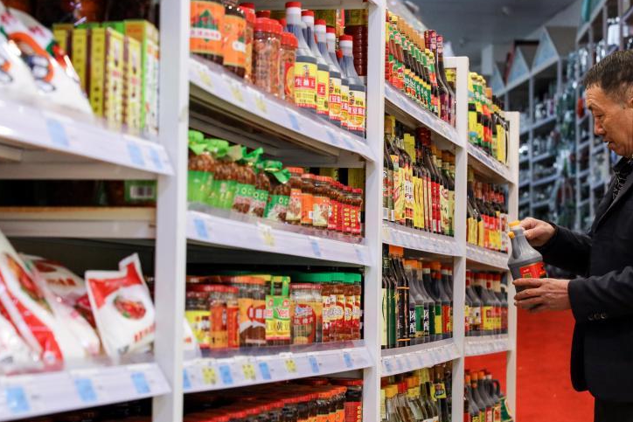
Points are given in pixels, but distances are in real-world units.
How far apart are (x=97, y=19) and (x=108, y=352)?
2.15 ft

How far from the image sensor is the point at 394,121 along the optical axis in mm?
3545

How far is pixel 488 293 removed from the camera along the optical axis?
4.88 m

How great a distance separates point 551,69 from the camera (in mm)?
13500

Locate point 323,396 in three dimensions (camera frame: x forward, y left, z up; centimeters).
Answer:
(277, -2, -52)

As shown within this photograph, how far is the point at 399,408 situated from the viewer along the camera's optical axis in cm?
355

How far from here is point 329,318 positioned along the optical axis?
2.79 meters

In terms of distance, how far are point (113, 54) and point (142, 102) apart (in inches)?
4.1

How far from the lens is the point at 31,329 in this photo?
64.5 inches

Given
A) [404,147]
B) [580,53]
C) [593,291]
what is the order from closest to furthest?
[593,291] < [404,147] < [580,53]

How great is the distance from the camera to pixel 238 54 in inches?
85.8

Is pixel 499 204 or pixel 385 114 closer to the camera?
pixel 385 114

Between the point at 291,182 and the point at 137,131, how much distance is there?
817 mm

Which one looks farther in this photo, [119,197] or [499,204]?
[499,204]

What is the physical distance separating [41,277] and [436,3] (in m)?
13.6

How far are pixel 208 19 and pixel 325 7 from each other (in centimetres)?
109

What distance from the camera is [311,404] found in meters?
2.69

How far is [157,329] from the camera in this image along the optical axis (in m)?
1.86

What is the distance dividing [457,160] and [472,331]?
2.77 ft

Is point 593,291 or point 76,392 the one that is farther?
point 593,291

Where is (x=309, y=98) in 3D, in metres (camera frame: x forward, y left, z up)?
(2.63, 0.02, 0.30)

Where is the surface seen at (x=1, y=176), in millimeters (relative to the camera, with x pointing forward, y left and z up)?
(1847, 579, 63)

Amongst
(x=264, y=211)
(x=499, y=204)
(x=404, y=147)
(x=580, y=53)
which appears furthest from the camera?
(x=580, y=53)
